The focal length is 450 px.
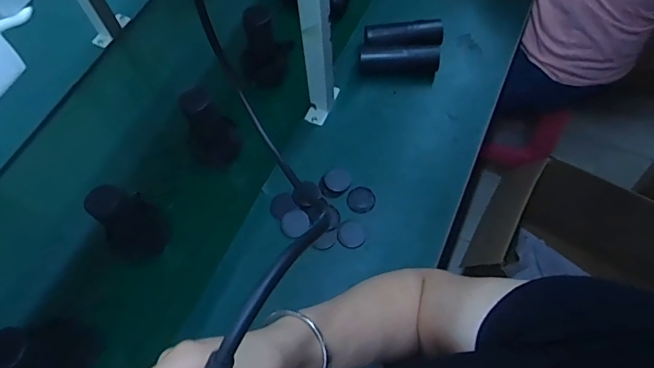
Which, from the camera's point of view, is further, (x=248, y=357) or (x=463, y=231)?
(x=463, y=231)

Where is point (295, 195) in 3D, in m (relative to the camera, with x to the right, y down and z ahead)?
(-0.058, 0.021, 0.823)

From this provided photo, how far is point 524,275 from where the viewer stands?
4.556 ft

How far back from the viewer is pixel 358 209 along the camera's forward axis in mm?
810

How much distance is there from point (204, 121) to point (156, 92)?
0.383 metres

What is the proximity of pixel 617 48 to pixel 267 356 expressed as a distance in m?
1.107

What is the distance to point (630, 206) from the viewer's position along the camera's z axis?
3.979ft

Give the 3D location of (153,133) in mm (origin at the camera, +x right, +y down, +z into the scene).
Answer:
(-411, -121, 1063)

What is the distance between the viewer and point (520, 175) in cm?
123.6

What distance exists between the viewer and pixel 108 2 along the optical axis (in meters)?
1.004

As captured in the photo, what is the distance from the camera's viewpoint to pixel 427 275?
440 millimetres

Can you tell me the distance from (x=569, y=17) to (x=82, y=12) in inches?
42.74

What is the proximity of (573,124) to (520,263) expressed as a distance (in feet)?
2.175

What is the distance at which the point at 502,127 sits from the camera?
1422 mm

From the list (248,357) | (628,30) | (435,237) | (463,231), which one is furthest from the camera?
(463,231)

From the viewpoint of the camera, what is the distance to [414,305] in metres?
0.409

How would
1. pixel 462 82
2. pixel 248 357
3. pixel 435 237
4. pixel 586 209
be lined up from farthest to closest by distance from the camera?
pixel 586 209, pixel 462 82, pixel 435 237, pixel 248 357

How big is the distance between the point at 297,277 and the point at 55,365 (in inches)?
15.64

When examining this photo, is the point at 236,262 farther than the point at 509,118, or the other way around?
the point at 509,118

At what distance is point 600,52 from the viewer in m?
1.044

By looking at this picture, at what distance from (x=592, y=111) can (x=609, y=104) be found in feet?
0.218

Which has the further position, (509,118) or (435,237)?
(509,118)

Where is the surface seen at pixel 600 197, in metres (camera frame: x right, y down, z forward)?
(0.771, 0.039, 1.263)
